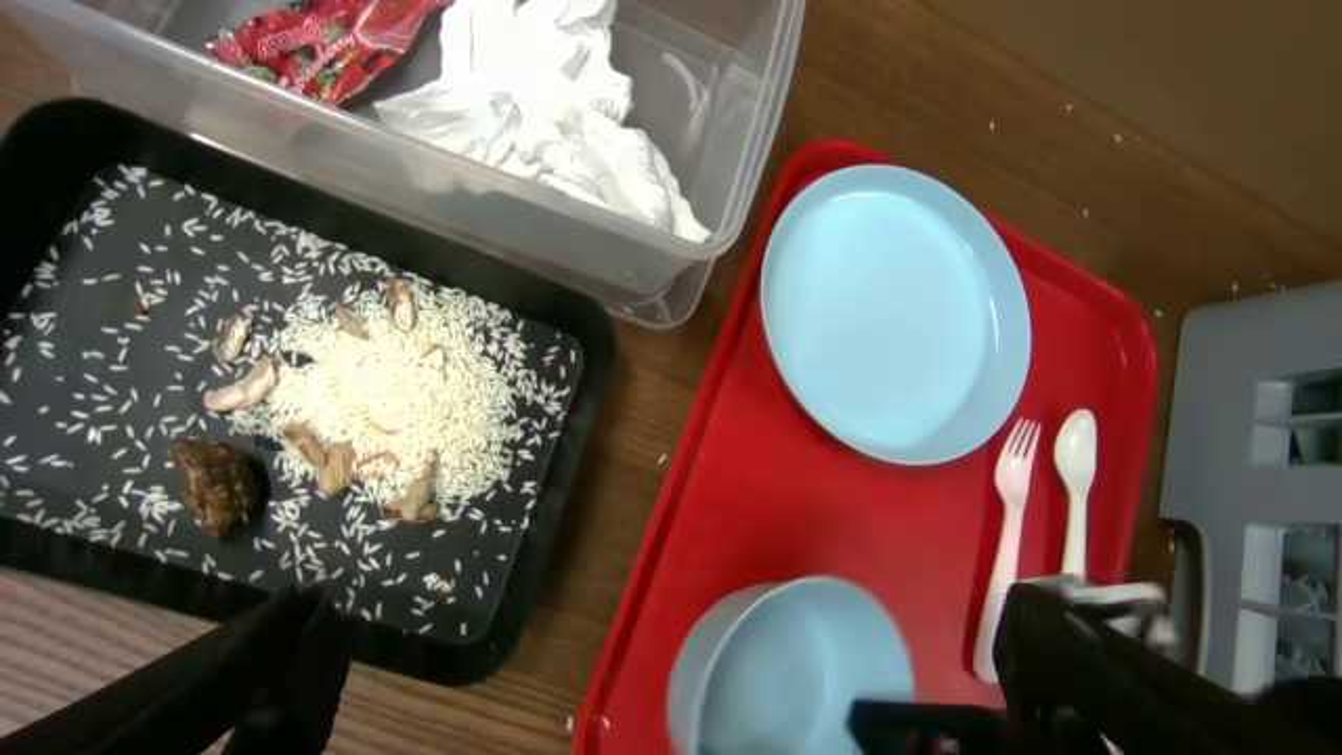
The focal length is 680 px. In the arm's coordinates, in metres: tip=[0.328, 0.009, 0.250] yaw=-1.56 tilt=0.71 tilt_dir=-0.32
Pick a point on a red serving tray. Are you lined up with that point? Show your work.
Red serving tray: at (781, 506)
Spot straight below the gripper: (532, 552)
Gap right in the image: about 0.138 m
Gap up in the image: about 0.025 m
Image right, in the arm's axes = (cos(yaw), sin(yaw)) = (cos(-1.56), sin(-1.56)) = (0.011, -1.000)
Image up, in the arm's axes = (-sin(yaw), cos(yaw)) = (1.000, 0.011)
Move = gap right * image right + gap up * image up = 0.138 * (0.011, -1.000) + 0.025 * (1.000, 0.011) = (0.027, -0.138) m
New position = tip + move = (0.328, 0.009) + (0.027, -0.138) = (0.355, -0.129) m
Distance to move = sqrt(0.027^2 + (-0.138)^2) = 0.141 m
Lined up (within 0.02 m)? 0.141 >= 0.02, so no
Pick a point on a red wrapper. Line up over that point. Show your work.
Red wrapper: at (315, 45)
Spot straight below the gripper: (532, 552)
Gap right in the image: about -0.124 m
Gap up in the image: about 0.254 m
Image right, in the arm's axes = (cos(yaw), sin(yaw)) = (cos(-1.56), sin(-1.56)) = (0.011, -1.000)
Image up, in the arm's axes = (-sin(yaw), cos(yaw)) = (1.000, 0.011)
Move = gap right * image right + gap up * image up = -0.124 * (0.011, -1.000) + 0.254 * (1.000, 0.011) = (0.253, 0.127) m
New position = tip + move = (0.328, 0.009) + (0.253, 0.127) = (0.581, 0.136) m
Distance to move = sqrt(0.253^2 + 0.127^2) = 0.283 m
Lined up before moving (within 0.02 m)? 0.283 >= 0.02, so no
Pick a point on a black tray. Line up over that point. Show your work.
Black tray: at (76, 139)
Spot straight below the gripper: (532, 552)
Gap right in the image: about -0.213 m
Gap up in the image: about 0.180 m
Image right, in the arm's axes = (cos(yaw), sin(yaw)) = (cos(-1.56), sin(-1.56)) = (0.011, -1.000)
Image up, in the arm's axes = (-sin(yaw), cos(yaw)) = (1.000, 0.011)
Move = gap right * image right + gap up * image up = -0.213 * (0.011, -1.000) + 0.180 * (1.000, 0.011) = (0.178, 0.215) m
New position = tip + move = (0.328, 0.009) + (0.178, 0.215) = (0.506, 0.224) m
Distance to move = sqrt(0.178^2 + 0.215^2) = 0.279 m
Lined up before moving (within 0.02 m)? 0.279 >= 0.02, so no
